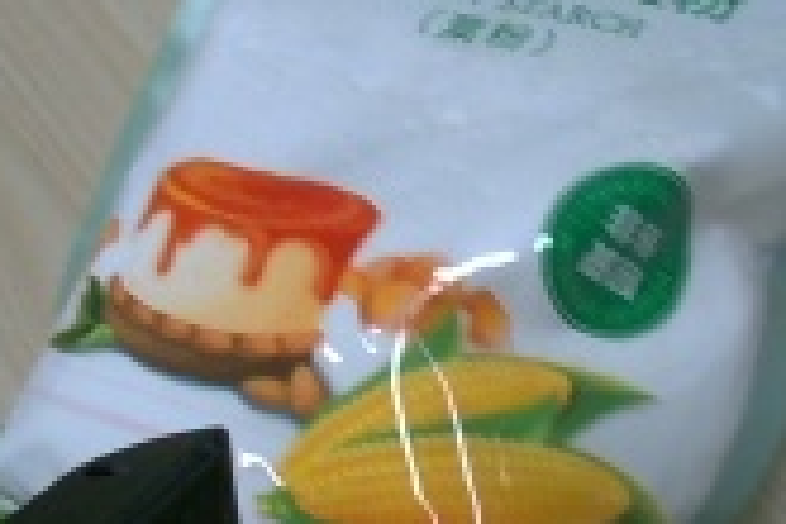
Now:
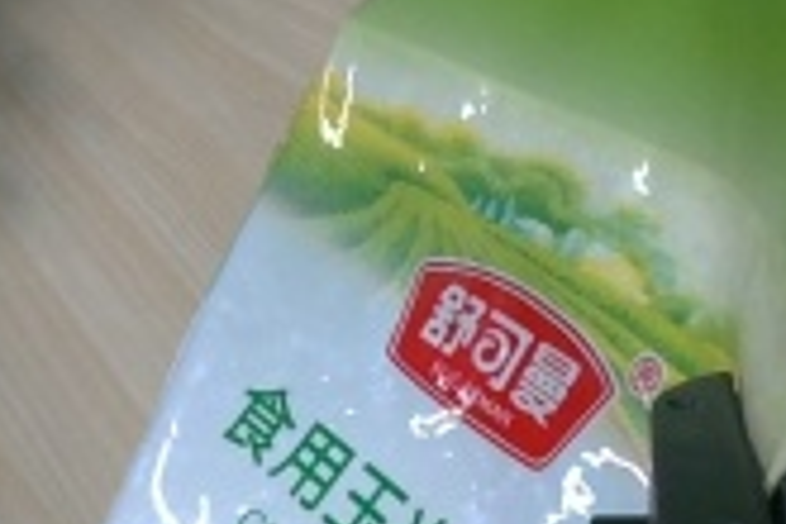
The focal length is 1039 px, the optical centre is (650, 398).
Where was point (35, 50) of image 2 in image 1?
out of view
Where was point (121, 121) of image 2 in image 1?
out of view
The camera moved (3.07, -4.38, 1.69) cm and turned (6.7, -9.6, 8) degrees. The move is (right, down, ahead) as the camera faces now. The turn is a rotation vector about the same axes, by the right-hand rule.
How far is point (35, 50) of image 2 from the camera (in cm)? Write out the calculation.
Match in image 1: out of view, so can't triangulate
Estimated depth ≈ 32.2 cm
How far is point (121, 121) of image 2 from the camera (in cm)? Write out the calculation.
Match in image 1: out of view, so can't triangulate
Estimated depth ≈ 28.8 cm
